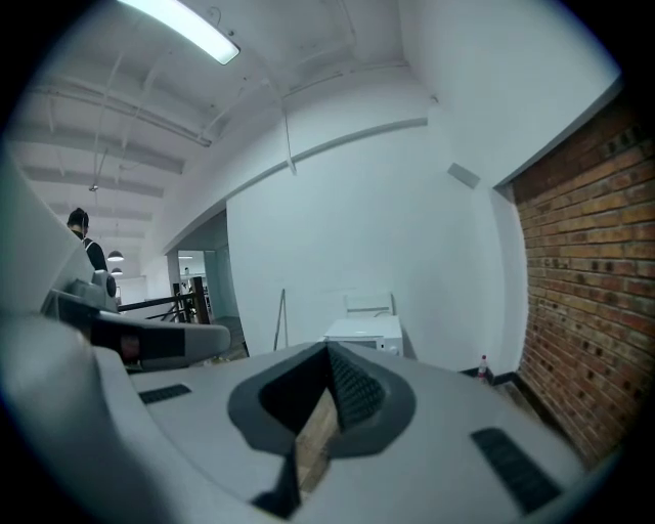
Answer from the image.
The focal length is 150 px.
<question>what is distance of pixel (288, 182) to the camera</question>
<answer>approximately 132.2cm</answer>
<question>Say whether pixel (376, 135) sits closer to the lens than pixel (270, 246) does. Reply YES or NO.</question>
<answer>YES</answer>
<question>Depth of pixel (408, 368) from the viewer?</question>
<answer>approximately 6.3cm</answer>
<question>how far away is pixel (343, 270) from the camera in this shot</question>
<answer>approximately 116.1cm</answer>
